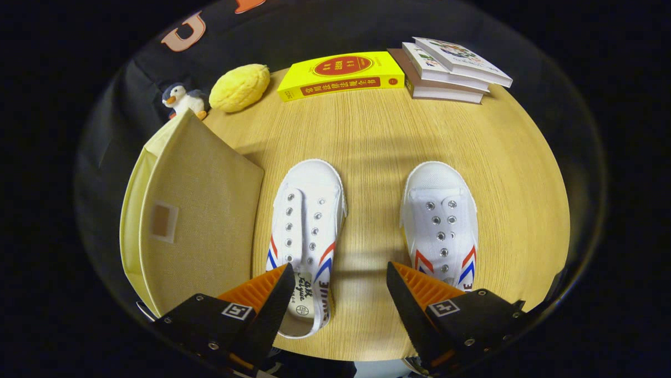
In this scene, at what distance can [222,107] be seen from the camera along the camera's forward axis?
0.35m

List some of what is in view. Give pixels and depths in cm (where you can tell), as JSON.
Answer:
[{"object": "round light-wood desk", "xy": [366, 131], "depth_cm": 28.0}, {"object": "yellow knobbly plush fruit", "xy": [239, 87], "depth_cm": 31.9}, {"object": "small plush penguin", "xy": [182, 101]}]

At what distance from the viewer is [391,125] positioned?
276 millimetres

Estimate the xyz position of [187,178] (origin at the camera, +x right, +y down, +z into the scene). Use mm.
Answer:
(-150, -13, 139)

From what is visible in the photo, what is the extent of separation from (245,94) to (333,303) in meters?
0.49

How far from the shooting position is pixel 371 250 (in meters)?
0.20

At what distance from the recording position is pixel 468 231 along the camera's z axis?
0.14 meters

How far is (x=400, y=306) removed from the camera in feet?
0.31

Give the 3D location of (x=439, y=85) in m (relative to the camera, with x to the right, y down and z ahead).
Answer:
(0.198, -0.230, 0.254)

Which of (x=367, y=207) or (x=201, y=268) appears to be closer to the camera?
(x=201, y=268)

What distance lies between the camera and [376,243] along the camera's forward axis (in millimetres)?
203

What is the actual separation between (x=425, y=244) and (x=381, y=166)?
0.14 meters

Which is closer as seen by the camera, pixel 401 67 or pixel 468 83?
pixel 468 83

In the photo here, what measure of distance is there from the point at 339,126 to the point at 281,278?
272 mm

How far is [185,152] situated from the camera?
135 millimetres

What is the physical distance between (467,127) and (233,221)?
0.41 meters

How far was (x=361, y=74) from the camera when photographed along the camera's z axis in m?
0.30
